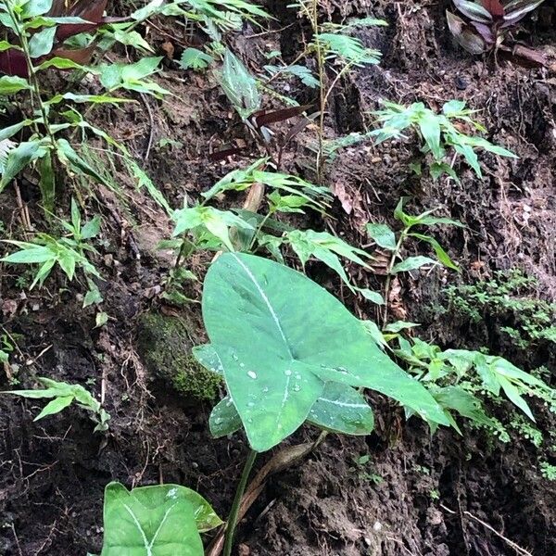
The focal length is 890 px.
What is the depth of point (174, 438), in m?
0.924
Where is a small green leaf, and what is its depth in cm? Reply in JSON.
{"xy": [412, 264], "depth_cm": 107.8}
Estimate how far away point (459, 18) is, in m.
1.482
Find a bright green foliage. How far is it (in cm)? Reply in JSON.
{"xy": [292, 347], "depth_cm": 70.6}
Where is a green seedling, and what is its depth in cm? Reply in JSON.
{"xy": [437, 135], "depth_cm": 110.5}
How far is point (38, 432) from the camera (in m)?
0.869
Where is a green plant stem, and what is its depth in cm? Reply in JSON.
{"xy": [31, 74], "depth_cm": 89.6}
